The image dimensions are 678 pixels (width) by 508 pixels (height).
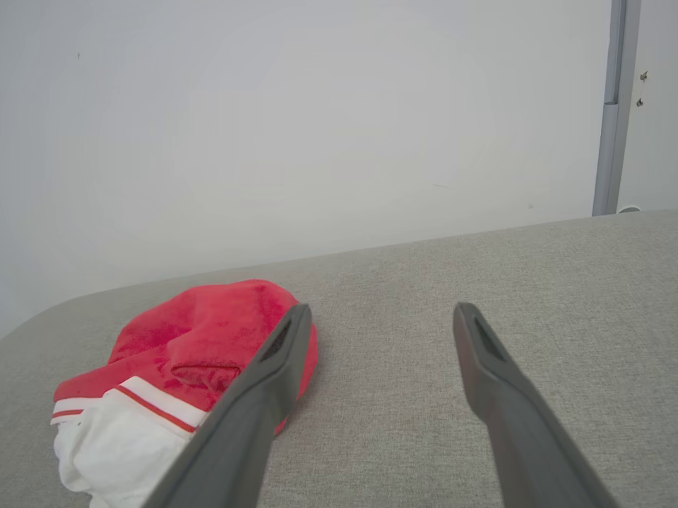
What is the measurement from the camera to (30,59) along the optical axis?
1.847 feet

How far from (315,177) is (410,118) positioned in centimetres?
18.4

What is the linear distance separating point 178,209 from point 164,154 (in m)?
0.102

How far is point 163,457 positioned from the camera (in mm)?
219

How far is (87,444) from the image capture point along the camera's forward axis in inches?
8.99

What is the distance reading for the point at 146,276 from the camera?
76.5 cm

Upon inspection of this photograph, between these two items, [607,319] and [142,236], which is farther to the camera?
[142,236]

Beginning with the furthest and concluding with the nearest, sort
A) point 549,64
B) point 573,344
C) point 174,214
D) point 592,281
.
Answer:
1. point 174,214
2. point 549,64
3. point 592,281
4. point 573,344

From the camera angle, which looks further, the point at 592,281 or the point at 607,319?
the point at 592,281

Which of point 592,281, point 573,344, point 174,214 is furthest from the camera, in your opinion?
point 174,214

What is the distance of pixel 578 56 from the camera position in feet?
1.481

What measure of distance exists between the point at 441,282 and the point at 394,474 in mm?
189

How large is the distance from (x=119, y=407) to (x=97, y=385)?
0.055 m

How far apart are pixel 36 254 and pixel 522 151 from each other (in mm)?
975

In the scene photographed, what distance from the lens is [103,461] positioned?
0.730ft

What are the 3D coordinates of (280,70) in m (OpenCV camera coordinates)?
(-0.087, -0.273, 0.524)

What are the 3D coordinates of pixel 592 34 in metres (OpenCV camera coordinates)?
(0.347, -0.302, 0.435)

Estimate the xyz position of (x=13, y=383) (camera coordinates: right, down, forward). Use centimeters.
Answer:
(-37.6, 15.0, 42.3)

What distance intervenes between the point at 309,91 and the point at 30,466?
530mm

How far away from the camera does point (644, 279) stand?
0.282 metres

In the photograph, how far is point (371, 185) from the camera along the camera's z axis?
0.594 meters

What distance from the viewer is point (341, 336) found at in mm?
318

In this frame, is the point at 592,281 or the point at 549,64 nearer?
the point at 592,281
